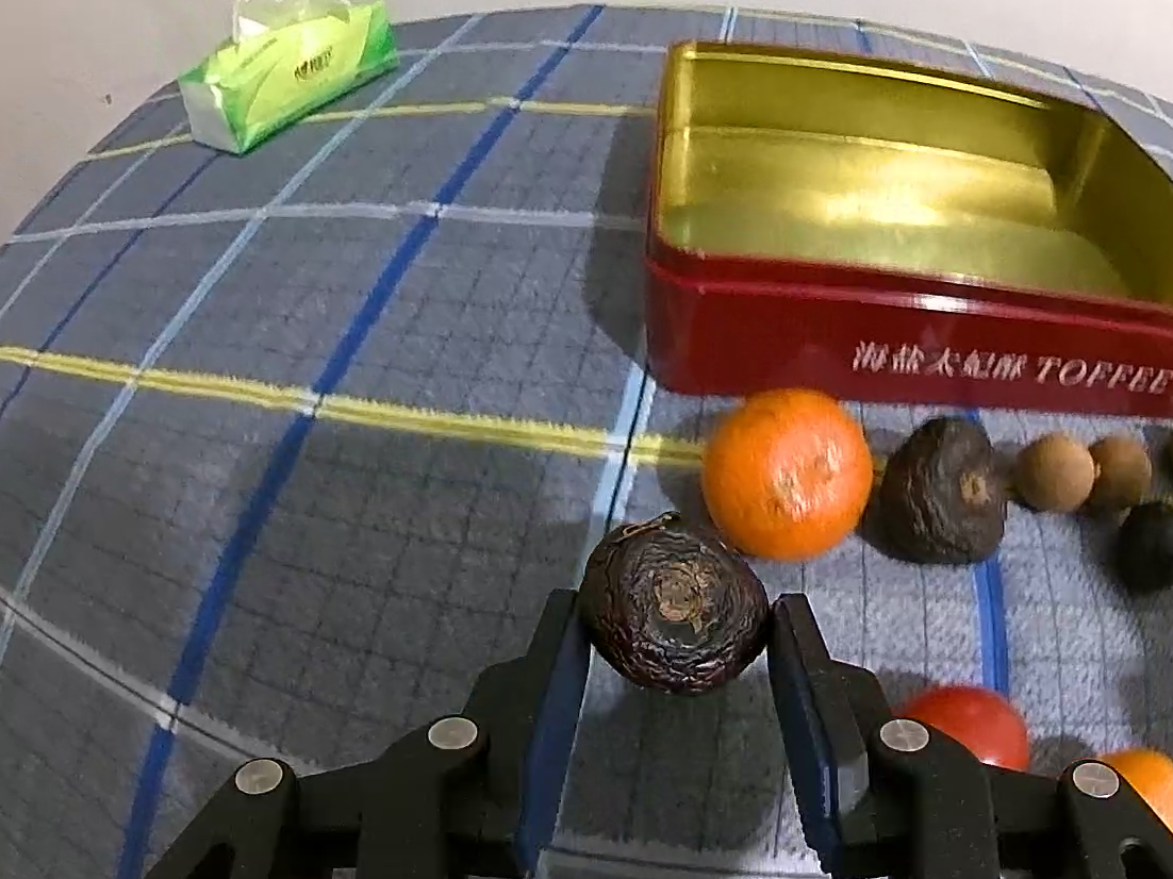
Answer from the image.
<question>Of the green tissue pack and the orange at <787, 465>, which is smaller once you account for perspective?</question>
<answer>The orange</answer>
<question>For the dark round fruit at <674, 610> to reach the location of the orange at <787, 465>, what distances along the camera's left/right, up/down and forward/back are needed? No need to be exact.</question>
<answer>2 cm to the right / 2 cm up / 3 cm forward</answer>
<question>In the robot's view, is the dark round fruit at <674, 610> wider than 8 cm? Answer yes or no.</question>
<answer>No</answer>
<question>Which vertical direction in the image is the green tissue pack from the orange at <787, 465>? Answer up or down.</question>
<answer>Up</answer>
